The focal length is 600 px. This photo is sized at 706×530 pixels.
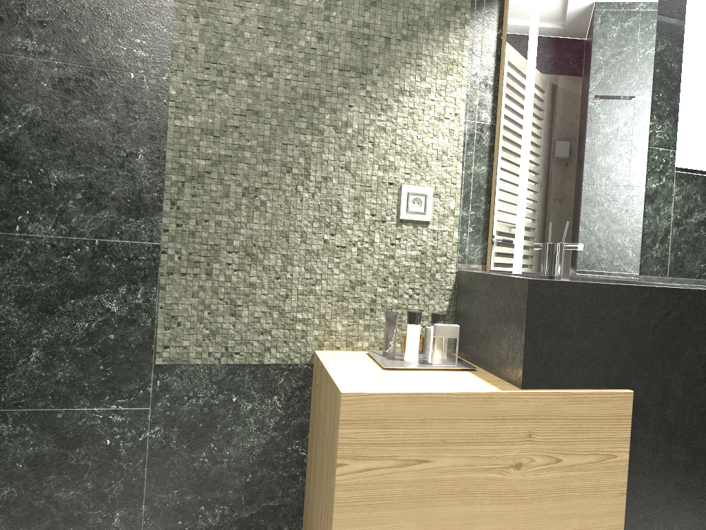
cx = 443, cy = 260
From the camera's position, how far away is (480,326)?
6.82ft

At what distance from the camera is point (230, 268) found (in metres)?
2.07

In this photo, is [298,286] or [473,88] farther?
[473,88]

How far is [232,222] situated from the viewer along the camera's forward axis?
2.07 m

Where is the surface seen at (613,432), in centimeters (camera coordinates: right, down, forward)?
(51, 52, 182)

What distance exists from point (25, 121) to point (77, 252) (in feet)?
1.41

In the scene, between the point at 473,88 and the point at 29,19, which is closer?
the point at 29,19

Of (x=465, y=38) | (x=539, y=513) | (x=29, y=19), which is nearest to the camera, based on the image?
(x=539, y=513)

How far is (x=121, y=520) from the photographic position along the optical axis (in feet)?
6.53

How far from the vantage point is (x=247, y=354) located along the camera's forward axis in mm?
2097

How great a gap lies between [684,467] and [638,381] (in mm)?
340

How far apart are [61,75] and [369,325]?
1.29m

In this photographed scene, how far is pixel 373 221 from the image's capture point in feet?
7.30

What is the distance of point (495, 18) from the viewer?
2.35 m

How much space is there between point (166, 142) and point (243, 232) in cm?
38

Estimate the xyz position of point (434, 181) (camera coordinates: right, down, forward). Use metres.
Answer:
(-0.04, -0.30, 2.29)

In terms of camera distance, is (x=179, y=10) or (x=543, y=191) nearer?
(x=179, y=10)

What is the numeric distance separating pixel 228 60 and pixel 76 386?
1182mm

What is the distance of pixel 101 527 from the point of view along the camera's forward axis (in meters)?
1.97

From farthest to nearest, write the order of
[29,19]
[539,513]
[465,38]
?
[465,38] → [29,19] → [539,513]

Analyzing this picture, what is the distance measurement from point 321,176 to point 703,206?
5.52ft

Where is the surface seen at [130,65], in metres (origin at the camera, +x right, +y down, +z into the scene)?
(-1.02, -0.63, 1.96)

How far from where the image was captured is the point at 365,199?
221 cm
